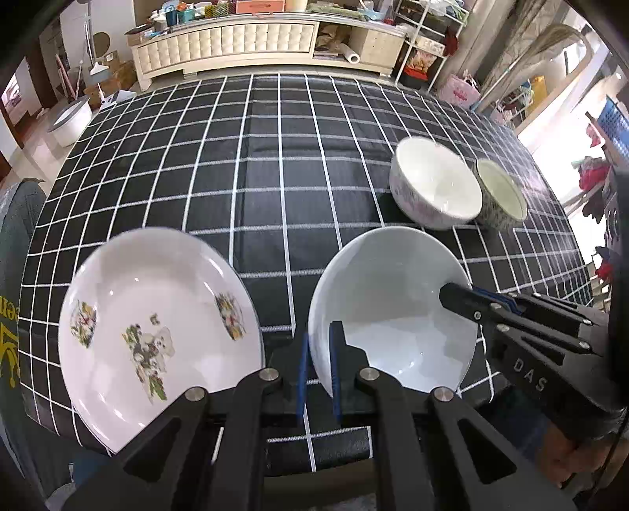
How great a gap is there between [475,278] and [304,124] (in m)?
0.299

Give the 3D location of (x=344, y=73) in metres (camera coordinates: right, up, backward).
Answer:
(0.175, 1.278, -1.235)

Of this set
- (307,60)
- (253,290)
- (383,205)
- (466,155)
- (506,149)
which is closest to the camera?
(253,290)

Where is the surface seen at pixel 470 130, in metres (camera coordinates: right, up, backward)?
(0.342, 0.301, -0.400)

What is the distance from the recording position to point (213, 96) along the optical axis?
0.991 ft

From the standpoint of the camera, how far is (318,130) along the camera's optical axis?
293 mm

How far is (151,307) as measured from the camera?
0.154 m

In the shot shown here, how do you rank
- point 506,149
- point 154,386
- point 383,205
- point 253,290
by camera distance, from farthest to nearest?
1. point 506,149
2. point 383,205
3. point 253,290
4. point 154,386

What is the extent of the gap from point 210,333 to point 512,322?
191 millimetres

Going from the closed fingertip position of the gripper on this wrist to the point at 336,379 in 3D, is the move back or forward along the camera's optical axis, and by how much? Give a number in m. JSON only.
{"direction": "back", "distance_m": 0.055}

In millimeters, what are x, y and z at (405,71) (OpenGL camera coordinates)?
(611, 1355, -1211)

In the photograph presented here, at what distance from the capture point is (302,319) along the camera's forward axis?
0.645 ft

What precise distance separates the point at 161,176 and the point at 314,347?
0.263 metres

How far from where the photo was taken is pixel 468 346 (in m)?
0.124

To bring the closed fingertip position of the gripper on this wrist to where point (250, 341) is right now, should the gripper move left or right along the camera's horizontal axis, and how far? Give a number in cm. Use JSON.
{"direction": "left", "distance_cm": 4.4}

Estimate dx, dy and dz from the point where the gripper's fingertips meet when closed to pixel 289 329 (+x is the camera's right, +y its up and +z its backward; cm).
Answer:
(-2.3, -1.9, -6.1)

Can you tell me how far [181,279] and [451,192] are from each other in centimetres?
30.1

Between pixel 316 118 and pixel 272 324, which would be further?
pixel 316 118

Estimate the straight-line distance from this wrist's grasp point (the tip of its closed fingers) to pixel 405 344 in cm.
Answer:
6.5

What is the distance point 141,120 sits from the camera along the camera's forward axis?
263 mm

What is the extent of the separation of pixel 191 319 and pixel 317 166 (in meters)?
0.209

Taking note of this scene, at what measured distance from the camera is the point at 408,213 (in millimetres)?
230

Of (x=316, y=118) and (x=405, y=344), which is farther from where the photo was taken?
(x=316, y=118)

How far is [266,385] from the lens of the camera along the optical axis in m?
0.069

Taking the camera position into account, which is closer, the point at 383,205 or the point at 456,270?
the point at 456,270

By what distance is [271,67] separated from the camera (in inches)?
45.08

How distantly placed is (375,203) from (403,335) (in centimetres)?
15.7
